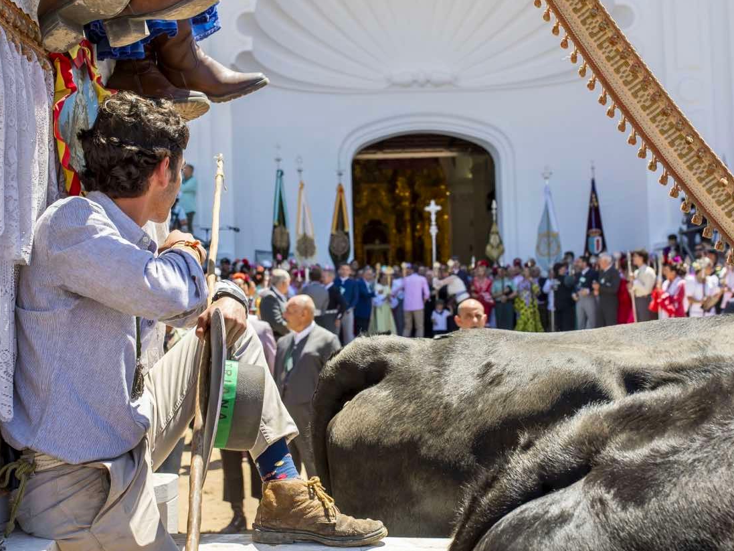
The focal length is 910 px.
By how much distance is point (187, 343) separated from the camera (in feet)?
9.28

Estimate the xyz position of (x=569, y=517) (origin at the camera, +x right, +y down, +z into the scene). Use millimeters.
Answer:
(404, 482, 1808)

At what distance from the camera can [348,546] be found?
2582 millimetres

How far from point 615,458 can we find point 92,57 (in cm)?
235

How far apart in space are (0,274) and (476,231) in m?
27.9

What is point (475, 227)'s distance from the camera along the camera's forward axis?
2981 centimetres

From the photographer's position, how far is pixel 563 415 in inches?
107

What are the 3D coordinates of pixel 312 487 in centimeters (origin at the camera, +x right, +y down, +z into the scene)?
(-16, 63, 271)

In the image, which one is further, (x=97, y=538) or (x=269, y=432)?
(x=269, y=432)

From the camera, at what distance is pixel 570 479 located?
1958mm

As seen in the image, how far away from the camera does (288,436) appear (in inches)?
112

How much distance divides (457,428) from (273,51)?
17849 millimetres

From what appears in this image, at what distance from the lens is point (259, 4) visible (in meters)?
19.3

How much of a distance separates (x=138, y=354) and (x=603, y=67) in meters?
1.87

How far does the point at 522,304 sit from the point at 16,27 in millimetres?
13783

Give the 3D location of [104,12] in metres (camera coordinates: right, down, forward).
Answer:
(-0.79, -0.79, 2.73)

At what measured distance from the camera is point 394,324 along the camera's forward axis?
1641 centimetres

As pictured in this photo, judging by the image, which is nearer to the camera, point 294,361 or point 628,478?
point 628,478

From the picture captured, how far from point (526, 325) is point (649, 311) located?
2.84m

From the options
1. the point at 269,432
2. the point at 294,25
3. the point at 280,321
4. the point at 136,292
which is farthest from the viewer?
the point at 294,25

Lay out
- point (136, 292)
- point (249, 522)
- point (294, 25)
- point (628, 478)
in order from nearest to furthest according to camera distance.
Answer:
point (628, 478), point (136, 292), point (249, 522), point (294, 25)

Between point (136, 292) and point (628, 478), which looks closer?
point (628, 478)

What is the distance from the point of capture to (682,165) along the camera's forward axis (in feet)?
10.2
